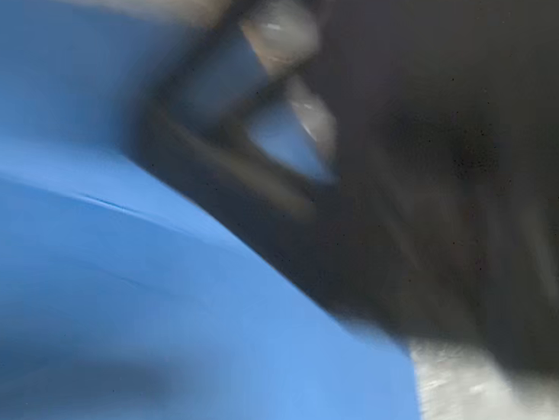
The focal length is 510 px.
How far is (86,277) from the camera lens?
0.351 feet

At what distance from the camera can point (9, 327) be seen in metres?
0.093

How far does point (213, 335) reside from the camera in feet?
0.418

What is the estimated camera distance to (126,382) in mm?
107

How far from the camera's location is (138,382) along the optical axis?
108 millimetres

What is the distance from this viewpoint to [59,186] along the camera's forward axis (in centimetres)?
10.9

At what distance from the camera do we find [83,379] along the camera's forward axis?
10.0 cm

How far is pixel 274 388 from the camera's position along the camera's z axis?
0.139 m

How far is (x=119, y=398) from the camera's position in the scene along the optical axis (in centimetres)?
10.4

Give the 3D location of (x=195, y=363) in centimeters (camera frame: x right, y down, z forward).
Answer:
(-2.1, 3.5, 12.1)
